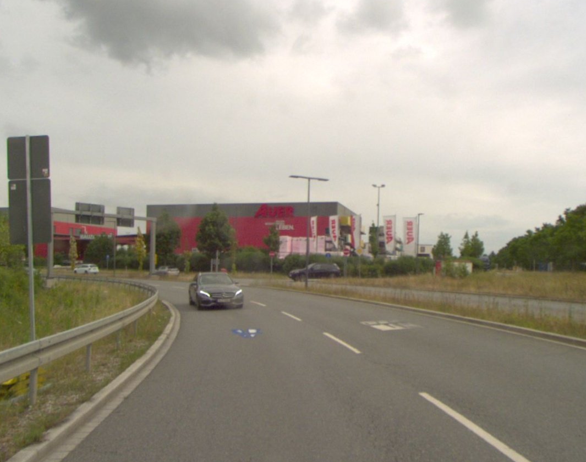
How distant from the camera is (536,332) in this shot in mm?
11043

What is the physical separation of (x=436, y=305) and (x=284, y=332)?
23.8 feet

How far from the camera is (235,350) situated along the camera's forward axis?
10.3 m

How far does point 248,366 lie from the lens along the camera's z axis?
28.3 ft

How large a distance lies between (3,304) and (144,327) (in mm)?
13742

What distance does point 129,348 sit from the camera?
33.0 ft

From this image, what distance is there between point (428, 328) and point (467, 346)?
9.24ft

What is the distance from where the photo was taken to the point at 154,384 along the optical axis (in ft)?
24.3

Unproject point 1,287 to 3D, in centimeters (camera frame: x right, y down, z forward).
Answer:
(-1446, 286, 2451)

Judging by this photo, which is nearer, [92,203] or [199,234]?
[92,203]

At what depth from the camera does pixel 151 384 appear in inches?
290

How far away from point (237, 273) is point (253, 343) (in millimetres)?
46121

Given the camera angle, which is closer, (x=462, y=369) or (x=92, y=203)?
(x=462, y=369)

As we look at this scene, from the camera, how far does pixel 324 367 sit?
8.38 meters

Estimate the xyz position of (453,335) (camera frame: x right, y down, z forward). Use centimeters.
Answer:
(361, 239, 1116)

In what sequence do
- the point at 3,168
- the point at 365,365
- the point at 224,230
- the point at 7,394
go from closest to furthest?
1. the point at 7,394
2. the point at 3,168
3. the point at 365,365
4. the point at 224,230

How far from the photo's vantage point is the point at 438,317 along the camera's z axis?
14.4 metres

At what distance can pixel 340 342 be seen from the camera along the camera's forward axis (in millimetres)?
11074

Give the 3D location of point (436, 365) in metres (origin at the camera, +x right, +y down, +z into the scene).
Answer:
(2.34, 2.23, 8.09)

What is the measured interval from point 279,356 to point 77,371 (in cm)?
362

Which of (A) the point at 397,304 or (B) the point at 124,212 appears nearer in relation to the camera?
(A) the point at 397,304

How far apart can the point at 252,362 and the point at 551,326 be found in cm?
676

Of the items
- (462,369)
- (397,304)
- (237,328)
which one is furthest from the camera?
(397,304)
